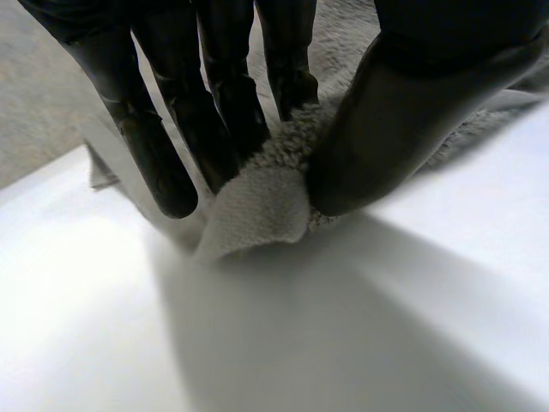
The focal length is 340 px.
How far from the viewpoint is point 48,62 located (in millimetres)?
526

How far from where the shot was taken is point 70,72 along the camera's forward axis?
544 mm

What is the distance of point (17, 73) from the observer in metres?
0.513

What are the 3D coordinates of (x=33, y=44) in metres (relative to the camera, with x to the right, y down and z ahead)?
(-0.371, -0.252, 0.511)

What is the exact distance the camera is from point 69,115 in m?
0.562

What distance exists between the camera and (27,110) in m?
0.533

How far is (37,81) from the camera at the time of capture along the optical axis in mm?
528

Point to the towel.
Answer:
(256, 207)

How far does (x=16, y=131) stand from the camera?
1.760ft

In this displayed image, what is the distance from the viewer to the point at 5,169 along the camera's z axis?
0.546 meters
